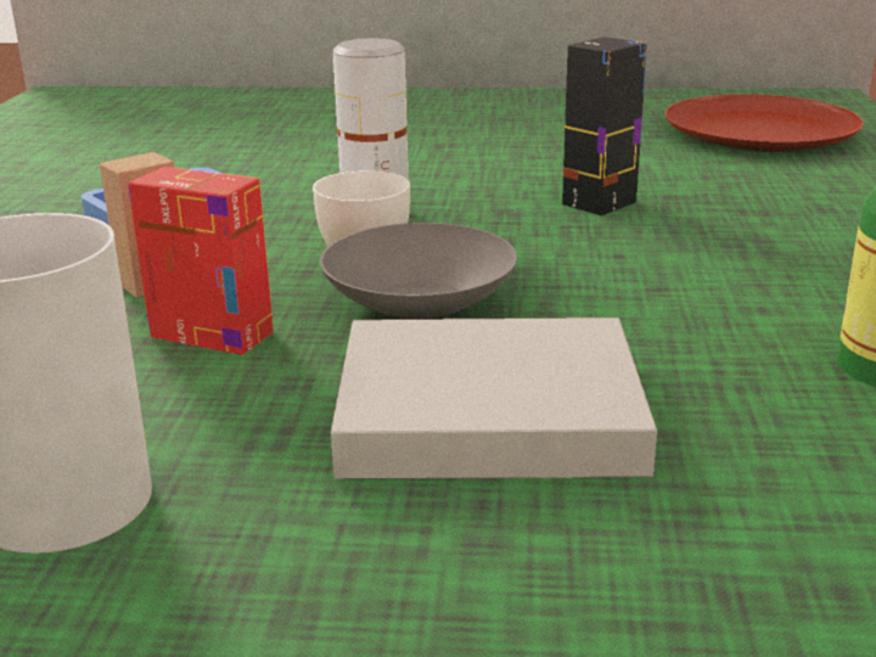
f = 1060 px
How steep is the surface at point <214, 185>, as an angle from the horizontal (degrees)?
0
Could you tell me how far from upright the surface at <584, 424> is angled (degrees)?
88
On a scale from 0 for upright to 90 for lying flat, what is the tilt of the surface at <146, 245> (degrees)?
0
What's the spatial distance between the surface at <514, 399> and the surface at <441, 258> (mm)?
219
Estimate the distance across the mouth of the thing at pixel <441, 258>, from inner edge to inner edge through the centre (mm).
121
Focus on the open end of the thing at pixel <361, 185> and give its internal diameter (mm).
66
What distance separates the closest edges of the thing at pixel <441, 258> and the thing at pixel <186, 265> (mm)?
35
